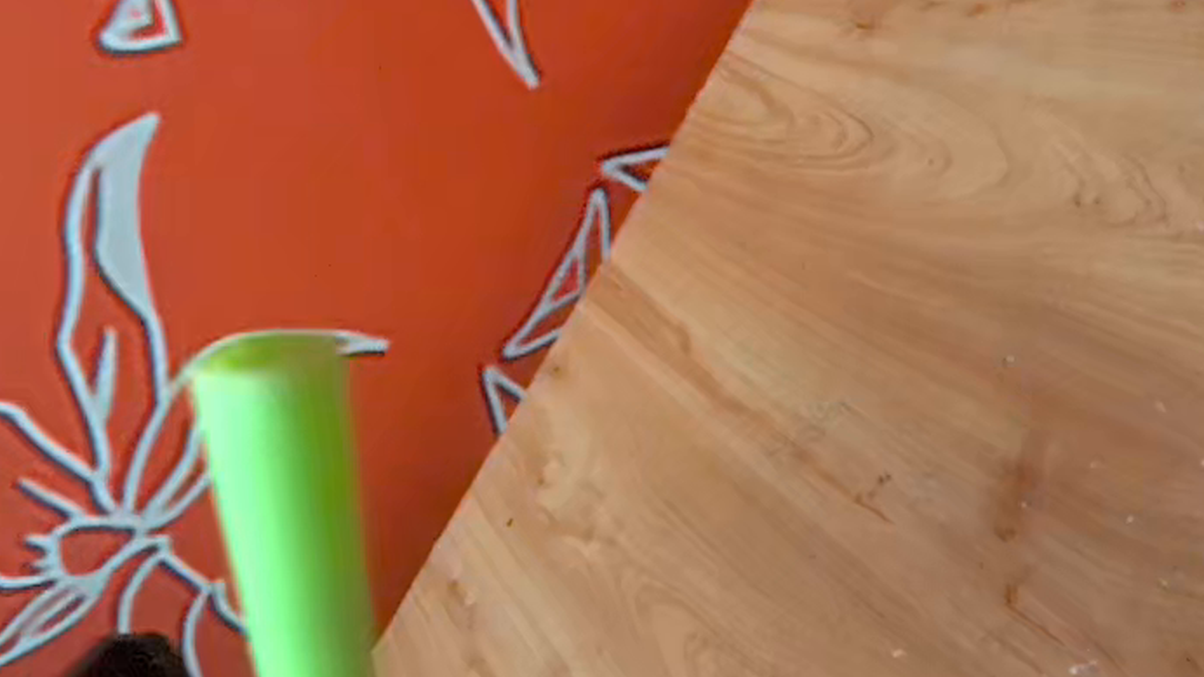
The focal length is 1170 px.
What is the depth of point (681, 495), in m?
0.51
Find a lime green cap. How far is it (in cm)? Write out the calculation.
Pixel: (274, 380)
Endpoints: (226, 551), (363, 537)
Size in the image = sqrt((363 - 226)^2 + (551 - 537)^2) = 138 px
Physical size: about 1.2 cm
Depth = focal length * physical size / size in the image = 1170 * 1.2 / 138 = 10.2 cm
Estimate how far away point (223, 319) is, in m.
0.62
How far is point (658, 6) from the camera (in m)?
0.68
